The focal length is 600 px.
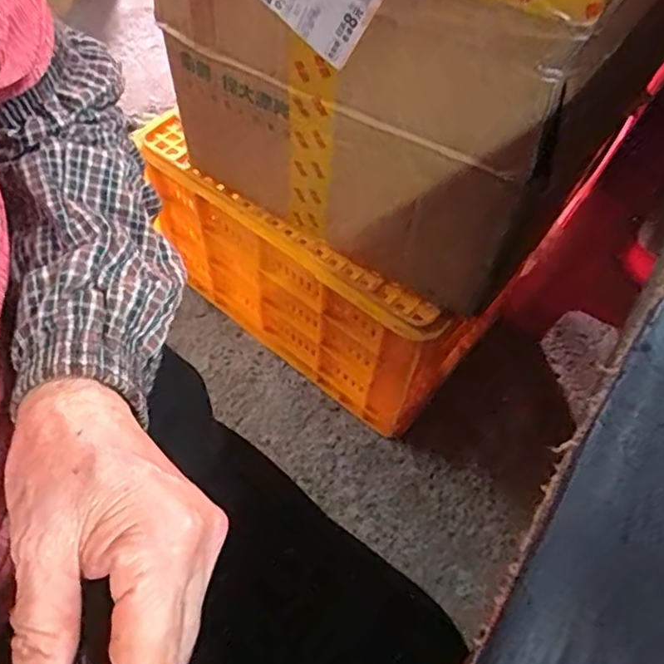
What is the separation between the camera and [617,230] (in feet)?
2.330

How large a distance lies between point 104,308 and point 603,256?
665 millimetres

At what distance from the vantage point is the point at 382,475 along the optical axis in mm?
822

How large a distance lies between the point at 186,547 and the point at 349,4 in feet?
1.350

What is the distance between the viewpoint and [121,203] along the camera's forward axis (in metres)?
0.289

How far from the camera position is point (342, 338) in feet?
2.534

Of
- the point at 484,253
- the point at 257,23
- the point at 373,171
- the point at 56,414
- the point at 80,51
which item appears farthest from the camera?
the point at 484,253

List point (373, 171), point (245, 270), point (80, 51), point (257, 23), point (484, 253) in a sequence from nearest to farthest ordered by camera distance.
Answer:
point (80, 51) < point (257, 23) < point (373, 171) < point (484, 253) < point (245, 270)

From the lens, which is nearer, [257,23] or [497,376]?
[257,23]

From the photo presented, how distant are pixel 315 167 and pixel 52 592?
1.584 ft

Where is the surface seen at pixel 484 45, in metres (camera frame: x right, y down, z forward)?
(0.100, -0.192, 0.408)

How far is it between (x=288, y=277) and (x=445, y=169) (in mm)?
287

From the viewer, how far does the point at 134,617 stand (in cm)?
17.2

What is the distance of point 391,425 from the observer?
32.65 inches

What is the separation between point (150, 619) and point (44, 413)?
7.9 centimetres

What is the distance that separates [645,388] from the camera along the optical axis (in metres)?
0.158

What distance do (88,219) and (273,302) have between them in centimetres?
55.5

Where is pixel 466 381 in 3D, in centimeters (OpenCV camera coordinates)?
(20.3, 7.5, 97.7)

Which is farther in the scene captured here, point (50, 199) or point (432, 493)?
point (432, 493)

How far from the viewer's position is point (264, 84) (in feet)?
1.785

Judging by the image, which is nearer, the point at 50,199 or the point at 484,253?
the point at 50,199

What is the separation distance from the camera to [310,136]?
56.1cm

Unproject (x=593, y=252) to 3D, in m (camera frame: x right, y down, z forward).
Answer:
(0.306, -0.097, 0.760)
